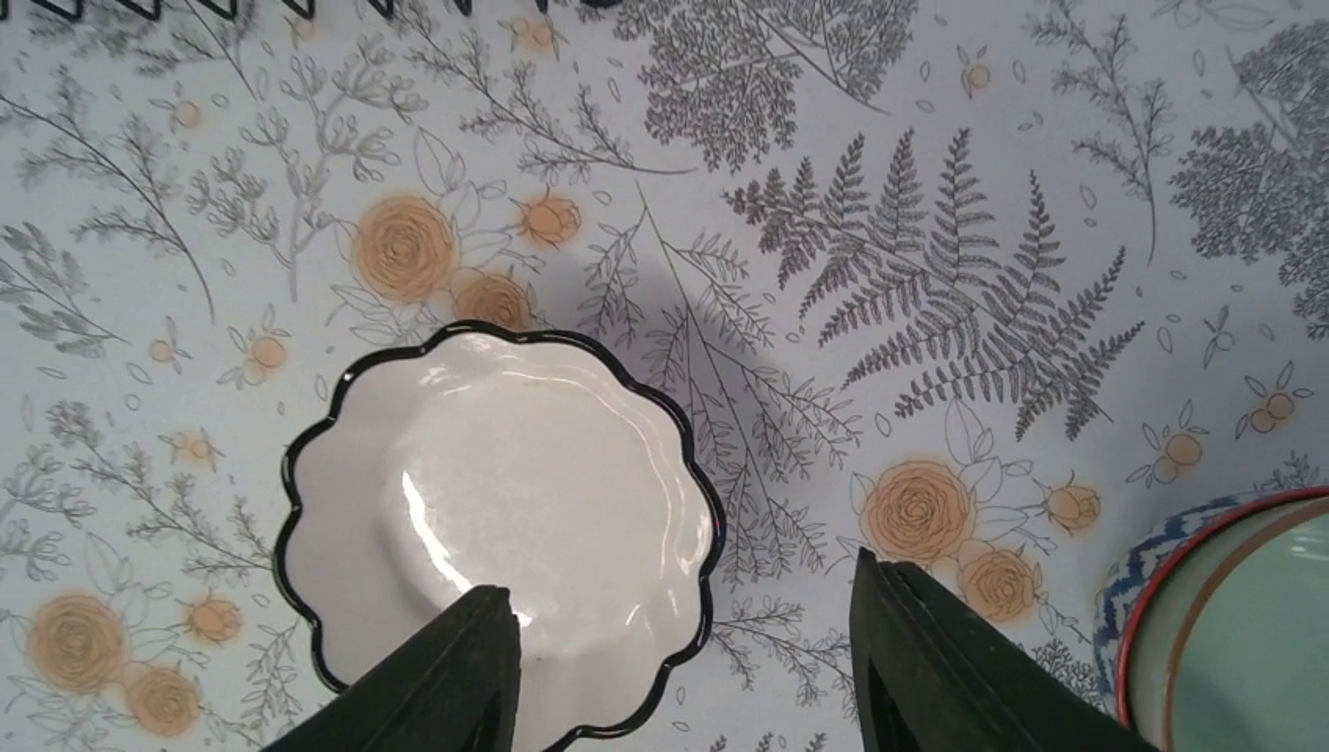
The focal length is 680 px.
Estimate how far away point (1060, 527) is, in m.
0.248
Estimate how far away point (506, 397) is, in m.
0.245
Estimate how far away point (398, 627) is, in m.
0.241
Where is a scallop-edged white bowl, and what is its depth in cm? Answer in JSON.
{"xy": [491, 469], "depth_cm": 24.8}
